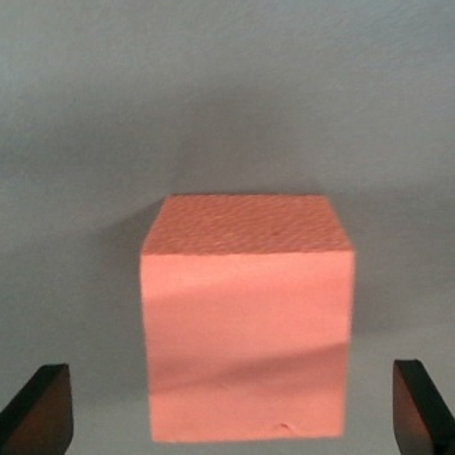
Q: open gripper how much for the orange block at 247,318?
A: Probably around 60 millimetres.
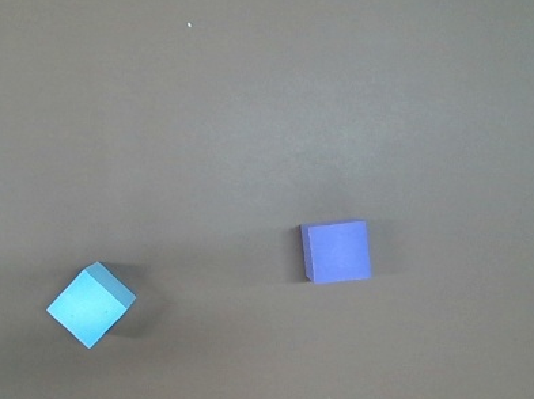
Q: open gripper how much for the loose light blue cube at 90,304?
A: Probably around 74 millimetres.
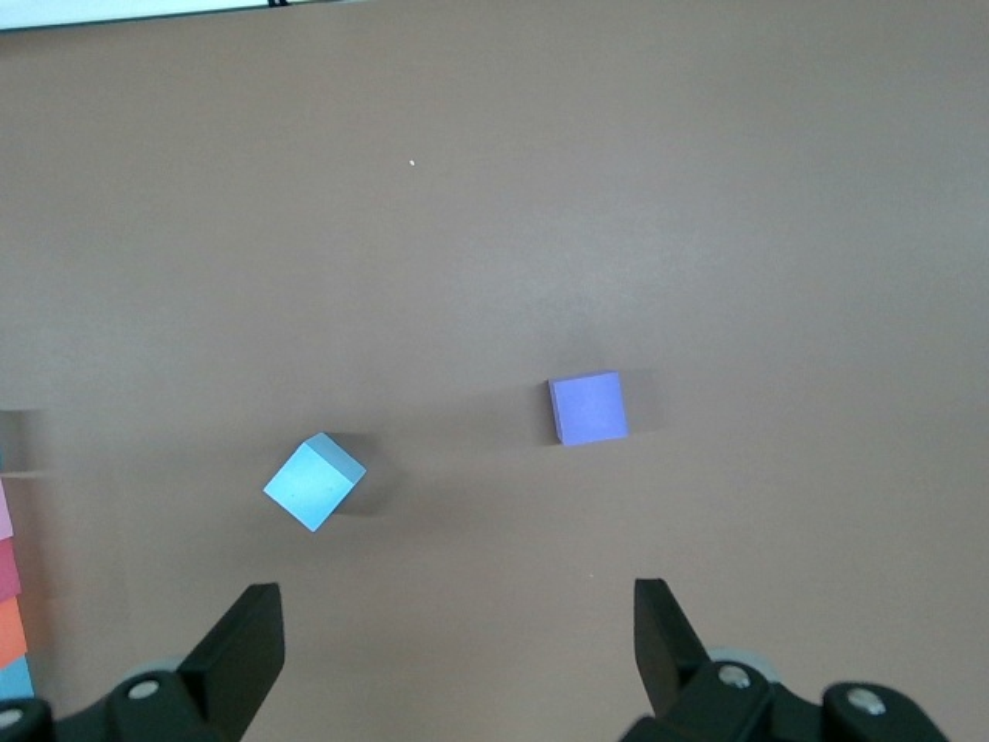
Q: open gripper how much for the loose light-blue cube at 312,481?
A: Probably around 76 millimetres.
